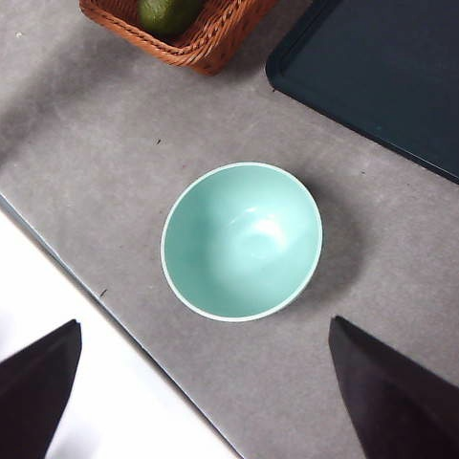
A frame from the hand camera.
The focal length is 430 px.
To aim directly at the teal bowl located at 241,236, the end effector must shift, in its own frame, down.
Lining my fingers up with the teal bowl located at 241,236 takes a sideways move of 3 centimeters right.
